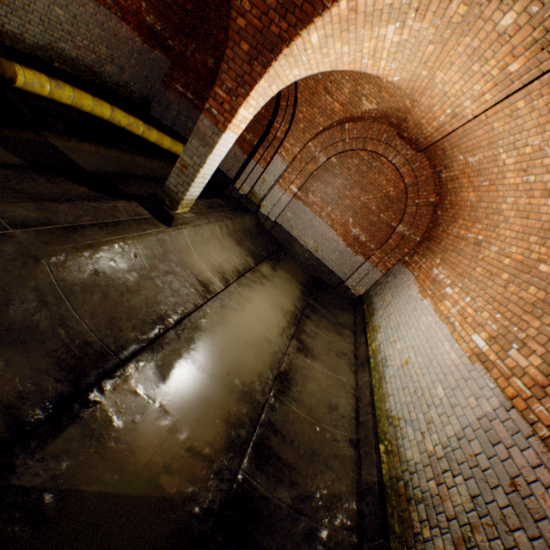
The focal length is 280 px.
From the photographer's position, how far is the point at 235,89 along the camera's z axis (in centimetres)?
396

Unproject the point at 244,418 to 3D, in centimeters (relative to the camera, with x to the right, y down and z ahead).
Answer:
(-39, 183, 350)

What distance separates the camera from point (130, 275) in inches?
144

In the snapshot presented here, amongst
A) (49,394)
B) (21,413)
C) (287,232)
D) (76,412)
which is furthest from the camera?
(287,232)

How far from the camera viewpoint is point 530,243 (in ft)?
11.5

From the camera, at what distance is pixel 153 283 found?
3.96m

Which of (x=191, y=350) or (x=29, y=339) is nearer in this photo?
(x=29, y=339)

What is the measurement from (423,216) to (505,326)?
5463 millimetres

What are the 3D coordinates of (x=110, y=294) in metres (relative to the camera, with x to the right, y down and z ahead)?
(-1.98, 0.23, 3.30)

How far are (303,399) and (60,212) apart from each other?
418 cm

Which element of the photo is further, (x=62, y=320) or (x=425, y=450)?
(x=425, y=450)

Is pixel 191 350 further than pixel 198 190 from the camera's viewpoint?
No

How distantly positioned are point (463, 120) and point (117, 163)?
22.9ft

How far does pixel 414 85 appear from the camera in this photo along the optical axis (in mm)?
4734

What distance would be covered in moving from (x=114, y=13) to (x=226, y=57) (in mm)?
5209

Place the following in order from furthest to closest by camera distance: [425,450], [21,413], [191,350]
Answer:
[191,350]
[425,450]
[21,413]

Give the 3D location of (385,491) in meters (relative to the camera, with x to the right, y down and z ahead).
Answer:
(1.24, 2.43, 3.09)

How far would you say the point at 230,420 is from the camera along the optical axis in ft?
11.0

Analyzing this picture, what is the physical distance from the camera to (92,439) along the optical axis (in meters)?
2.36

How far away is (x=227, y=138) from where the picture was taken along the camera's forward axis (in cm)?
439

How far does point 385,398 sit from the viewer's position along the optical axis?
427 cm

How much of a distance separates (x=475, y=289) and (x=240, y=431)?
158 inches

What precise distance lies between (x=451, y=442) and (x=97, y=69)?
10.5m
